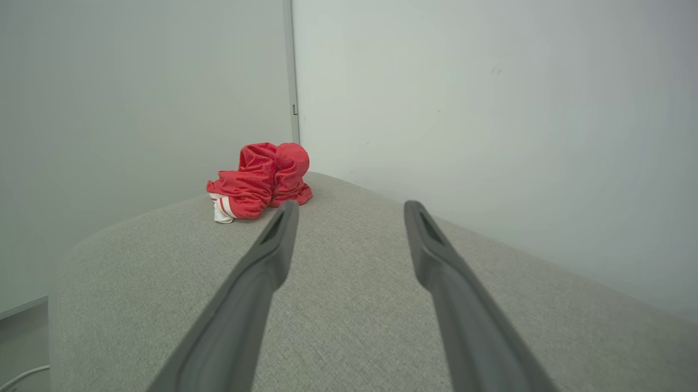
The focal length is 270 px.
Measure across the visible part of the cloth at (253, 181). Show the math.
Physical size ≈ 19.2 cm
Opposite edges: (208, 193), (308, 167)
Apparent size = √((308 - 208)² + (193 - 167)²) = 103 px
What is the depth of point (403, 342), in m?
0.239
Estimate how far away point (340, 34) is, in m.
0.744
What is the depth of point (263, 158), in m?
0.451
